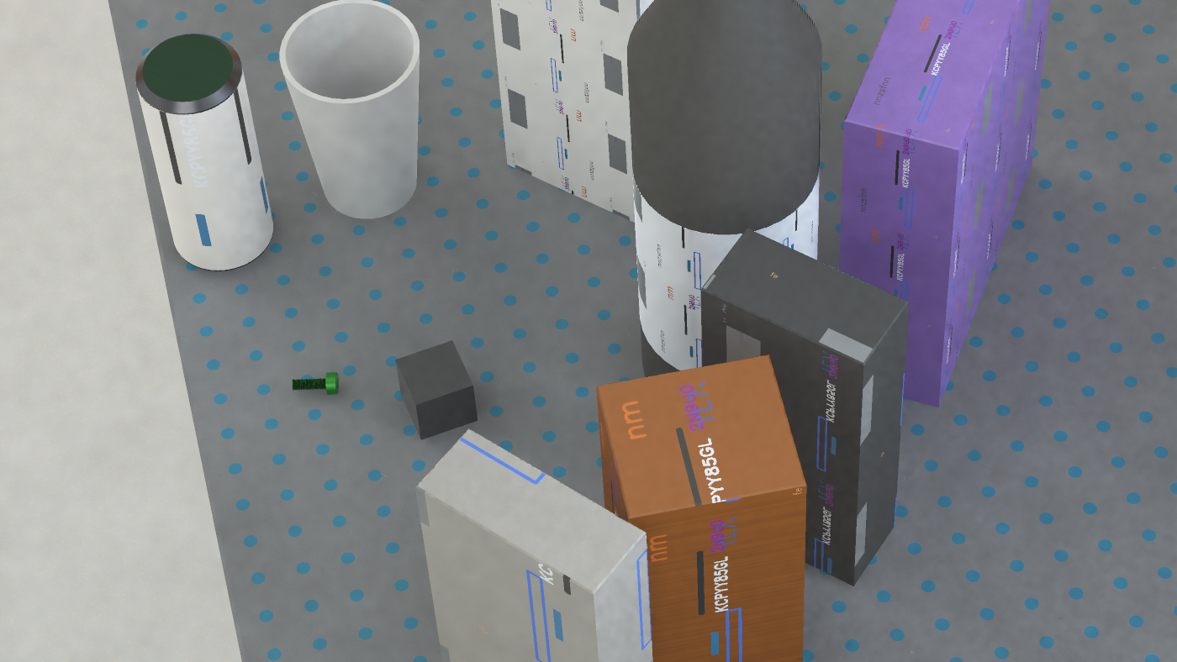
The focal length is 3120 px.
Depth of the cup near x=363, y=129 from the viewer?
1.59 m
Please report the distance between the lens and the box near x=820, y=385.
1.39 m
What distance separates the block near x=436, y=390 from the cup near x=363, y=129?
0.14 m
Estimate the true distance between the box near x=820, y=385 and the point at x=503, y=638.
0.18 m
